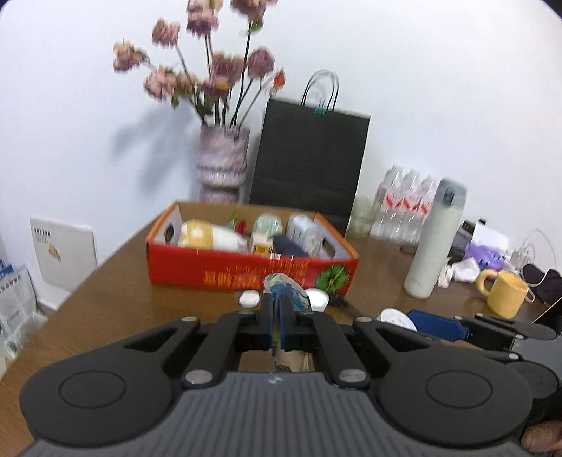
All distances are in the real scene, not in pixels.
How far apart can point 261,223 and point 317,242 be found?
0.119 metres

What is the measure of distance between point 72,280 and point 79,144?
1.843ft

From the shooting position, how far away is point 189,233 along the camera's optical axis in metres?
0.406

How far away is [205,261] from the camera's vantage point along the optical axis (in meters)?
0.349

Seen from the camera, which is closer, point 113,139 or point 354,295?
point 354,295

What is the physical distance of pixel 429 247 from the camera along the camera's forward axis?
414 mm

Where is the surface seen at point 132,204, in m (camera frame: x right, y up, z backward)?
(-0.456, 0.099, -0.737)

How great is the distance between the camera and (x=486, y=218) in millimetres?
732

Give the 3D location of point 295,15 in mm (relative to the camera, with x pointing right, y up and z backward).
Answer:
(49, 600, -528)

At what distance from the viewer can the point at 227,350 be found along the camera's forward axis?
7.2 cm

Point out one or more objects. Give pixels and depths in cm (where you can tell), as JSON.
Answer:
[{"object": "red box", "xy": [245, 274], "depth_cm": 37.0}, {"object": "blue patterned pouch", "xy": [283, 287]}]

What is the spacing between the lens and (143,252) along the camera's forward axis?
44.1 centimetres

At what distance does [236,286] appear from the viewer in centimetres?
37.7

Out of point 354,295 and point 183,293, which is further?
point 354,295

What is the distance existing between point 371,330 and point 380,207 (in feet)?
2.178

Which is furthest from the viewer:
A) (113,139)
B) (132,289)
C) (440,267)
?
(113,139)

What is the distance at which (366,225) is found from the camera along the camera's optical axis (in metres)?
0.688

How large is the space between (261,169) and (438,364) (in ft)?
1.890
